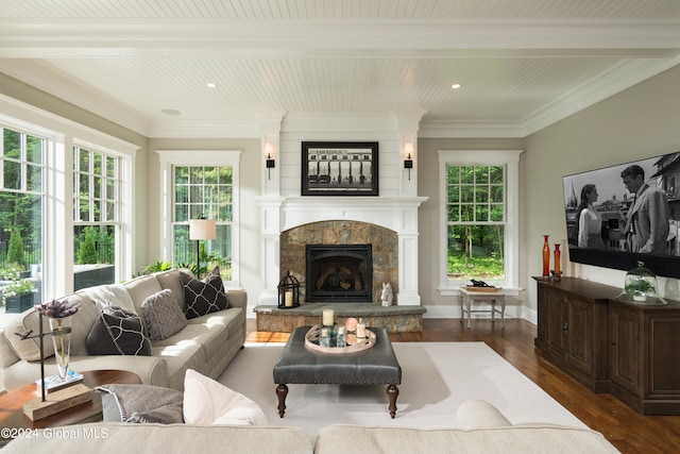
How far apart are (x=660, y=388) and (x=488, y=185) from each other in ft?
11.2

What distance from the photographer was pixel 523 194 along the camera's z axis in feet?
18.1

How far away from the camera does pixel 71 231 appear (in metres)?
3.98

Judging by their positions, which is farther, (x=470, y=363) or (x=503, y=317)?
(x=503, y=317)

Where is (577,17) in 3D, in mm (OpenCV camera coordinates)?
(1768, -1559, 2699)

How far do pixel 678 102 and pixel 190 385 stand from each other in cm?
411

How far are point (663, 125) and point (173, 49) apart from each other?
4.16m

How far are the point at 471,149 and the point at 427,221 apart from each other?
1.28 metres

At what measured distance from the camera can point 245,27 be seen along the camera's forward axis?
2.76 meters

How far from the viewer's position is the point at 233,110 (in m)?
4.95

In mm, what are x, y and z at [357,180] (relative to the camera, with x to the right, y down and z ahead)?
(253, -674, 5227)

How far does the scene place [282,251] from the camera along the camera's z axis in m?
5.25

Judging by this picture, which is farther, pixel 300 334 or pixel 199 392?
pixel 300 334

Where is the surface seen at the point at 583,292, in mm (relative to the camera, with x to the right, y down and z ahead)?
(2257, 610, 3355)

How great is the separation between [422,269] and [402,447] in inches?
190

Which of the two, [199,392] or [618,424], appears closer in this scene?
[199,392]

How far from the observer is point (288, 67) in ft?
11.8

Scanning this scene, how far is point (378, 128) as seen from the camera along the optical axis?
5.21 metres

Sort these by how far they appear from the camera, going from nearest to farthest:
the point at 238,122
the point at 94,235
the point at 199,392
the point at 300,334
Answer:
1. the point at 199,392
2. the point at 300,334
3. the point at 94,235
4. the point at 238,122

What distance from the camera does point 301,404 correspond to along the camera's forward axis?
287 centimetres

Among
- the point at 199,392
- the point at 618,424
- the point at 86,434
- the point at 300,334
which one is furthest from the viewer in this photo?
the point at 300,334

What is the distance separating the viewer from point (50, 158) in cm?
379

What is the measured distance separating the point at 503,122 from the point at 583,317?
318 cm
